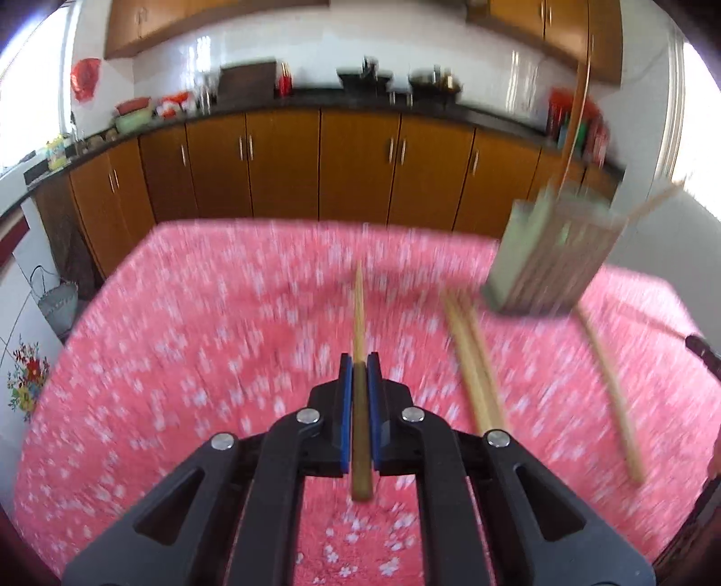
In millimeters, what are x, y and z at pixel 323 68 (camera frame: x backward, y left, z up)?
(-1357, 233, 1481)

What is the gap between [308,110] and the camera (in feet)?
3.630

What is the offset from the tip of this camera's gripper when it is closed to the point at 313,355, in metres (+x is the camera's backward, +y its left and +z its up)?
(-0.095, 0.038, -0.016)

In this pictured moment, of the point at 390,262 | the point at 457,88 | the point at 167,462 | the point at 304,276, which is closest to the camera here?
the point at 167,462

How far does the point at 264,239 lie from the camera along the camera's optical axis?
352 millimetres

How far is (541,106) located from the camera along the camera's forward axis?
4.543 ft

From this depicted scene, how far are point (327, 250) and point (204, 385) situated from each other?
216 mm

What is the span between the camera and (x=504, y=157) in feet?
3.960

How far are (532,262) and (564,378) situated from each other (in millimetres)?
125

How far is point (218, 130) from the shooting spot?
1140 mm

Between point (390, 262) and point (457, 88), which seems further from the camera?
point (457, 88)

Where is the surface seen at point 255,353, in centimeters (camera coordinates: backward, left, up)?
(-22.1, 8.8, -5.0)

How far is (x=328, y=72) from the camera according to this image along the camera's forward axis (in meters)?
1.378

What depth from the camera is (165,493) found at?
0.039 m

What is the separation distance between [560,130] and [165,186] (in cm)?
266.8

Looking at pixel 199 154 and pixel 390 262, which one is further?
pixel 199 154

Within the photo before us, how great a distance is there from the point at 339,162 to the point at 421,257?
1.142 meters

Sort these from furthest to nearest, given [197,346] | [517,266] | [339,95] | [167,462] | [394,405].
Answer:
[339,95] → [517,266] → [197,346] → [167,462] → [394,405]

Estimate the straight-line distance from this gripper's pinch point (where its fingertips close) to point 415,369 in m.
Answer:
0.108

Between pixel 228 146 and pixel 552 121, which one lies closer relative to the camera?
pixel 228 146

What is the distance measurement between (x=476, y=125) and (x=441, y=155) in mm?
262

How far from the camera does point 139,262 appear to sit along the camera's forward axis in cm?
29.5

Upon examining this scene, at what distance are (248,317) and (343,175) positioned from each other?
4.140 ft

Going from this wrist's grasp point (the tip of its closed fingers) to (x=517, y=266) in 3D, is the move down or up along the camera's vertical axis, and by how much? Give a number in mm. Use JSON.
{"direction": "up", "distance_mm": 62}

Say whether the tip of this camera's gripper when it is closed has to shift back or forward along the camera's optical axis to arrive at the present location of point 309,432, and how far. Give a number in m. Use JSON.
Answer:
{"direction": "back", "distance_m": 0.062}

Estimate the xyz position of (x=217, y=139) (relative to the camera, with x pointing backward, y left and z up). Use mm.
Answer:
(-1174, 754, 829)

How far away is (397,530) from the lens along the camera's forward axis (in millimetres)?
126
